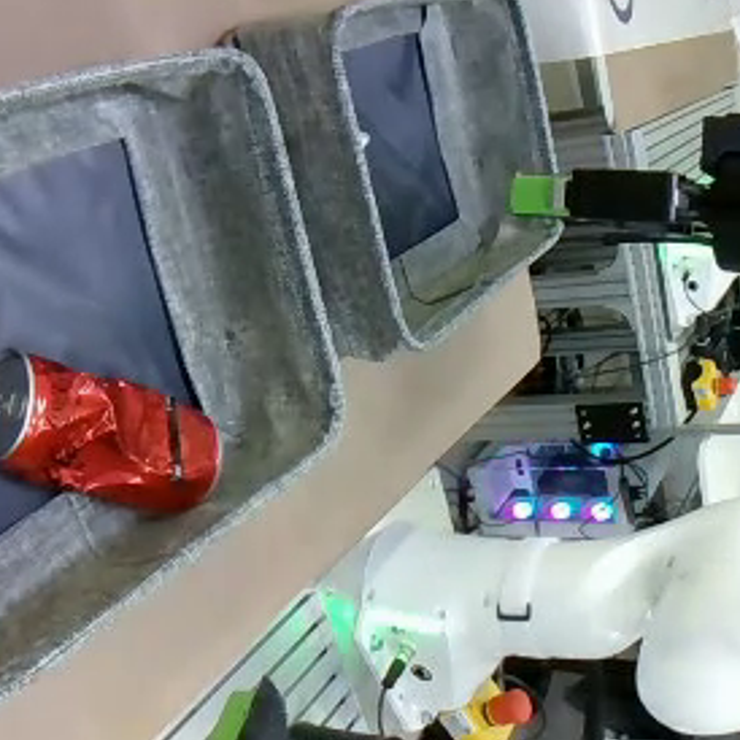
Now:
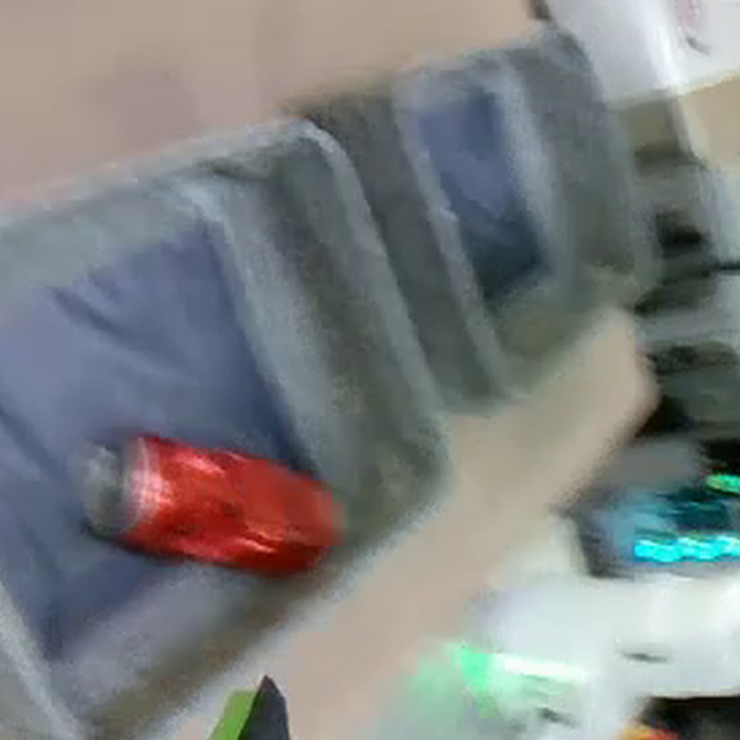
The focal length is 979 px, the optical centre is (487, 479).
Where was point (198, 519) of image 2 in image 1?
[81, 449]
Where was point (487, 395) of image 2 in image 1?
[382, 341]
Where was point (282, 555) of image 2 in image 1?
[164, 491]
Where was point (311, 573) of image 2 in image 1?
[193, 513]
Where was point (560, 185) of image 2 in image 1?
[477, 135]
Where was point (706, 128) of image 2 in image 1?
[621, 97]
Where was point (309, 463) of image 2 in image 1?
[196, 396]
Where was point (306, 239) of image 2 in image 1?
[217, 165]
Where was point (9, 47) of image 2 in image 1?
out of view
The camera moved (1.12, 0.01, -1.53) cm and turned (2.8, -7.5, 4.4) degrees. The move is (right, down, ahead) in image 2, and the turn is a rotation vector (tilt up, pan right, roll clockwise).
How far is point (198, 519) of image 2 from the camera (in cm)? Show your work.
Same point in image 1: (81, 449)
Lens distortion: too large to triangulate
Estimated depth ≈ 49.6 cm
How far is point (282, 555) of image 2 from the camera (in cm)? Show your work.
Same point in image 1: (164, 491)
Lens distortion: too large to triangulate
Estimated depth ≈ 53.4 cm
